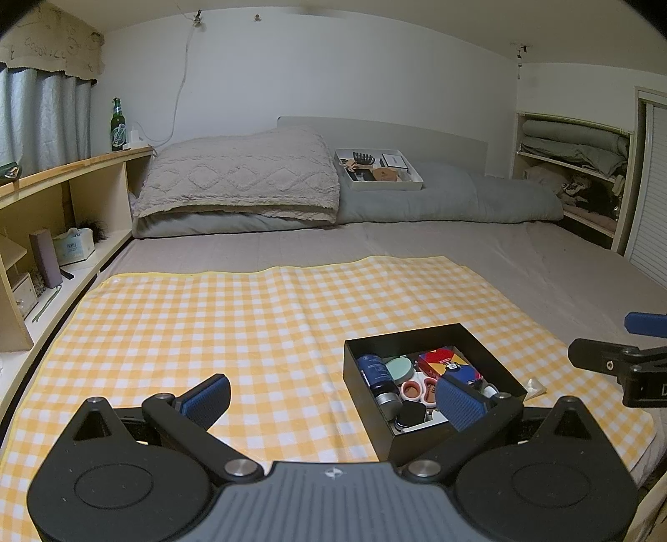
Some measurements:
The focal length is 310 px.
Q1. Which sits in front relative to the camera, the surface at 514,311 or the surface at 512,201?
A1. The surface at 514,311

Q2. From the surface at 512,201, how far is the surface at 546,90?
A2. 79.7 centimetres

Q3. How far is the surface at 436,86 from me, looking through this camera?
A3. 123.3 centimetres

